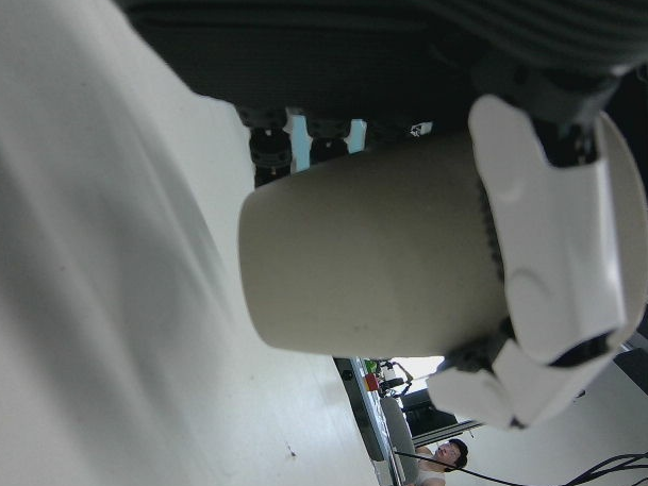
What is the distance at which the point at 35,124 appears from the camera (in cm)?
13.3

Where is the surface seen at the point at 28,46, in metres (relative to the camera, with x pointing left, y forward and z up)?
(0.085, 0.142, 0.057)

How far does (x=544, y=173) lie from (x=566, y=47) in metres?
0.019

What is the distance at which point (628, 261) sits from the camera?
0.101m

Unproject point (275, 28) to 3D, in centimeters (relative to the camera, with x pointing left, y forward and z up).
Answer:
(0.8, 7.7, 3.4)

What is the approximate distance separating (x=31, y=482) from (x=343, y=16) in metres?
0.101

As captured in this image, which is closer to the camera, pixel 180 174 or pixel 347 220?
pixel 347 220

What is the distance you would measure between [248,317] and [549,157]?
0.763ft

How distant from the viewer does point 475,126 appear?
8.1 centimetres

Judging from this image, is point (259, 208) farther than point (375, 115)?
Yes

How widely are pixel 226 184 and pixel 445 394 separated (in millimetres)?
253

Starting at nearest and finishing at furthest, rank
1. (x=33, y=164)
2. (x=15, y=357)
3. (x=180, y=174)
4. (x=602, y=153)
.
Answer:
(x=602, y=153), (x=15, y=357), (x=33, y=164), (x=180, y=174)

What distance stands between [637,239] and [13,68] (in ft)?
0.516

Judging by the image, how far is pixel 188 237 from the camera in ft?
0.750

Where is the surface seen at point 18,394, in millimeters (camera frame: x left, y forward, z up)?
(61, 98, -30)

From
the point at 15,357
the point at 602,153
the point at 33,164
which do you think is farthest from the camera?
the point at 33,164

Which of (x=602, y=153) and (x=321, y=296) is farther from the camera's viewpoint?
(x=321, y=296)

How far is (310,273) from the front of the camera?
117mm

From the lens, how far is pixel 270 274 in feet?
0.402

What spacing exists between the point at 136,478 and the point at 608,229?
0.124 m

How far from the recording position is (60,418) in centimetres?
10.7

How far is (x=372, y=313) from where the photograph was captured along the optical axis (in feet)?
0.370

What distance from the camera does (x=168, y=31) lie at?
0.079 meters
